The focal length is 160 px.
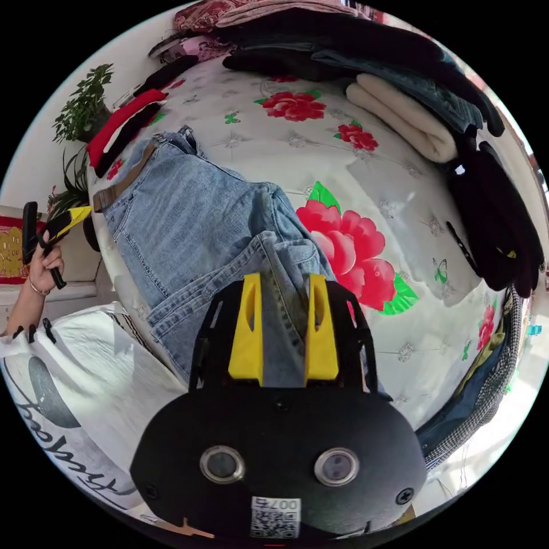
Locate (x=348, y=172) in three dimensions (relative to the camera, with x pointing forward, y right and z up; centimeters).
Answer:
(19.5, 10.8, 15.9)

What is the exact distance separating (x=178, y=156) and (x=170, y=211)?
0.095 metres

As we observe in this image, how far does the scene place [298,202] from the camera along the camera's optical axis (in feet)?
0.654

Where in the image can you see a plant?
(85,103)

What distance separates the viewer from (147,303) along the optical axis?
0.203 metres

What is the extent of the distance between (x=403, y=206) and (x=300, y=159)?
0.175m

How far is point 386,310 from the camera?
18.7 cm

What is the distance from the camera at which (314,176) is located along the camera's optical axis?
0.651 feet

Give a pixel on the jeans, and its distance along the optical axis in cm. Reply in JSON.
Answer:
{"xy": [189, 217], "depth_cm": 18.4}

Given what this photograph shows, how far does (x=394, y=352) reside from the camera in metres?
0.184

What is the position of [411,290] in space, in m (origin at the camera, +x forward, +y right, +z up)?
(0.184, 0.197, -0.016)

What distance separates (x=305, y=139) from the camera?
201 mm

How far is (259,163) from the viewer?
0.205 metres

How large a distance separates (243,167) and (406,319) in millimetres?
334

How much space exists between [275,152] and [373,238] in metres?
0.195

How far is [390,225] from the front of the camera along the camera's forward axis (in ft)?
0.619
